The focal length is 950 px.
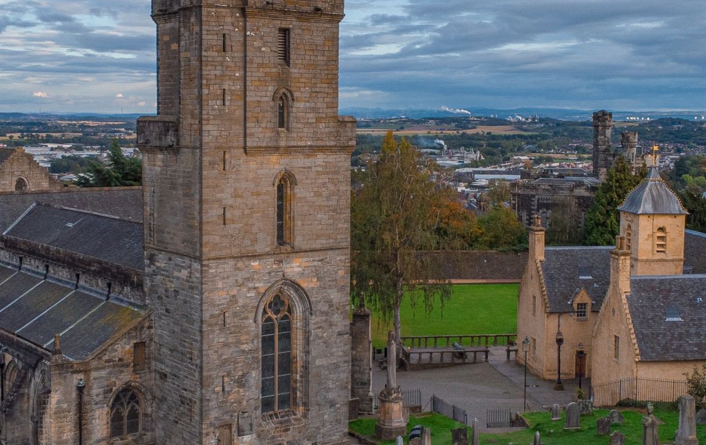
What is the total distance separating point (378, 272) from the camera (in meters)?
46.5

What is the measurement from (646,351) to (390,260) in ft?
46.7

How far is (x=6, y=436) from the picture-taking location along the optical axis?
30.5m

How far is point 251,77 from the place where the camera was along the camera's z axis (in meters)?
27.9

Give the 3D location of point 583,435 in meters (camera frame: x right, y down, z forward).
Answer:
(7.54, 6.94, 31.60)

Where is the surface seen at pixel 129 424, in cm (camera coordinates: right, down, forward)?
(-707, 639, 2990)

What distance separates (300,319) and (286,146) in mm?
5526

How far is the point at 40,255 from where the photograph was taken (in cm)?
3718

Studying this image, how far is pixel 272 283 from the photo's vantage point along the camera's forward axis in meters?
28.9

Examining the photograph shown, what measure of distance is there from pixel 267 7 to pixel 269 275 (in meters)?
8.06

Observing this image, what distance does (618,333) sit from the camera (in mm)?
37356

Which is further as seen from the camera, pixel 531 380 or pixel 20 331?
pixel 531 380

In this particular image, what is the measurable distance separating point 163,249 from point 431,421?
1255 cm

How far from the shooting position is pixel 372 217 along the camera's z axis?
4633 centimetres

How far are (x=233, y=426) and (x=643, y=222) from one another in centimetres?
2172

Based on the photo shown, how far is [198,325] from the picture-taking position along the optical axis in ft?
90.6

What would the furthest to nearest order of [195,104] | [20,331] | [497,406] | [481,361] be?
[481,361]
[497,406]
[20,331]
[195,104]

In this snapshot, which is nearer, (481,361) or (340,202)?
(340,202)

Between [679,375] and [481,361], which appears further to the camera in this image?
[481,361]

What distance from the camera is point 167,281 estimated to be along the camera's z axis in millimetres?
28939

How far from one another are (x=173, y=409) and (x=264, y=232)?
6196mm

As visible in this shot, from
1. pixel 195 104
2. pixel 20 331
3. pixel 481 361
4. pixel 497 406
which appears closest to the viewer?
pixel 195 104

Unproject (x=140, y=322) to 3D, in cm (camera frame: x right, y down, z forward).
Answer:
(-666, 312, 2943)
